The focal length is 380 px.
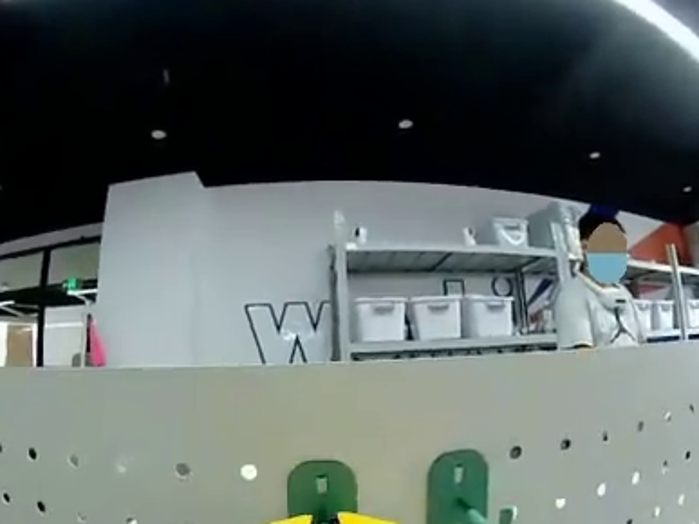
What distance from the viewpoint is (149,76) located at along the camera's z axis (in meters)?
1.903

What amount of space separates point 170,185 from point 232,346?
1358 mm

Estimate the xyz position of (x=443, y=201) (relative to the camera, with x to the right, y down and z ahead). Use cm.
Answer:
(75.5, -50.4, 301.4)

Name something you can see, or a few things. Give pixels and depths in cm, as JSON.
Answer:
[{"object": "white pegboard", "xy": [100, 506], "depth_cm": 10.5}, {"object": "green hook", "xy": [324, 490], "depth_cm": 11.4}]

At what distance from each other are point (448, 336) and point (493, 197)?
1537 millimetres

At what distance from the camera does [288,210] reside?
9.299 ft

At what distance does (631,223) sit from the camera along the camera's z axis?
3256 mm

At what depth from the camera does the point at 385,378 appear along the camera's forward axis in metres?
0.130

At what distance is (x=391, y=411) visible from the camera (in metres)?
0.126

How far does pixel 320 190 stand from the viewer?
114.79 inches

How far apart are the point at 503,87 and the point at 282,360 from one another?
2363mm

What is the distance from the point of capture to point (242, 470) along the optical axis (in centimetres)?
11.6

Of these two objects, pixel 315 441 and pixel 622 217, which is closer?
pixel 315 441

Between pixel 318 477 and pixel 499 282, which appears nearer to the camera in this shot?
pixel 318 477

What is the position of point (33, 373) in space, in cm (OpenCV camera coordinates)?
(-13.6, 4.1, 11.8)

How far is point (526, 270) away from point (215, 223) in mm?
2403

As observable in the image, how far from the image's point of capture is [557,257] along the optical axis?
2.399 m

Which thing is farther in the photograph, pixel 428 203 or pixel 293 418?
pixel 428 203
